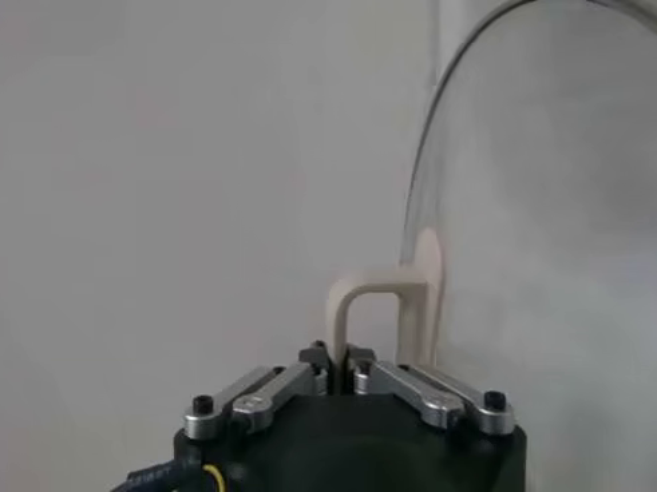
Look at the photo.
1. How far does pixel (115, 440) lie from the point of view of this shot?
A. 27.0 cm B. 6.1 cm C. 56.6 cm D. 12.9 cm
C.
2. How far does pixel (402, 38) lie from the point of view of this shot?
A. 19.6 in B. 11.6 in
A.
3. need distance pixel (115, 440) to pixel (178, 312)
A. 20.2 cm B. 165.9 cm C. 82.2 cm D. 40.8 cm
A.
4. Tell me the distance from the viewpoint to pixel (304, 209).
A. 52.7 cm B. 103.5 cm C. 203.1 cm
A.
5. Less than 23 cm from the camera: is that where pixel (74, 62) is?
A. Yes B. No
B.
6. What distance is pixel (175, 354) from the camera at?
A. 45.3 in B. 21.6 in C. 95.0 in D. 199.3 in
B.
